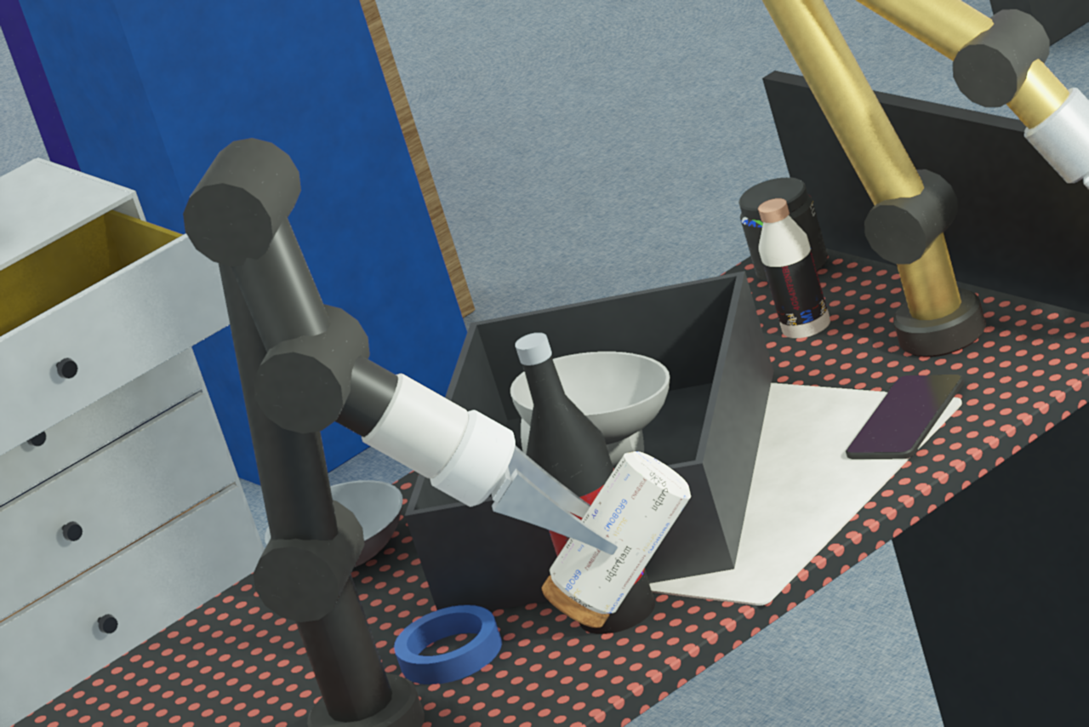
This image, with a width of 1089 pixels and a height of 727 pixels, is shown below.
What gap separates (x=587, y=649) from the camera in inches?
149.81

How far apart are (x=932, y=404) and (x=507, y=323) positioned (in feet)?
1.561

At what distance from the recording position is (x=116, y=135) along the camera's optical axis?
237.04 inches

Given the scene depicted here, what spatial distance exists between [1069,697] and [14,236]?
1.629 m

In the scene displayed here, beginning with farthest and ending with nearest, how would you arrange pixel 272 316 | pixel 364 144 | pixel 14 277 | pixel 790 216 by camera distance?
pixel 364 144, pixel 14 277, pixel 790 216, pixel 272 316

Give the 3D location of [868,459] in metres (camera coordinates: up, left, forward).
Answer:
(-0.095, -0.321, 3.973)

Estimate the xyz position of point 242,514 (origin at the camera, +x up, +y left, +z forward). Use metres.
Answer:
(-0.211, 0.421, 5.593)

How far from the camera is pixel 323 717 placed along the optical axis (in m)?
3.759

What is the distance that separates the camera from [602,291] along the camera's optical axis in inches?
256.72

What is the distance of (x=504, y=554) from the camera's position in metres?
3.885

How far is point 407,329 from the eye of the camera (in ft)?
20.515

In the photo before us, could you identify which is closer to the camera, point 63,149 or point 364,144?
point 364,144

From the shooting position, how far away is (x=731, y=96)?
7086 millimetres

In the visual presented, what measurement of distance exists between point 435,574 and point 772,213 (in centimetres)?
58.3

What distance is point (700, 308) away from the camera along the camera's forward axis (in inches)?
164.22

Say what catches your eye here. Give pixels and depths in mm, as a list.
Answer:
- phone (904, 417): 4013 mm
- bowl (607, 391): 4064 mm

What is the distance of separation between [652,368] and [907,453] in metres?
0.275

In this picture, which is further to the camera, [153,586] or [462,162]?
[462,162]
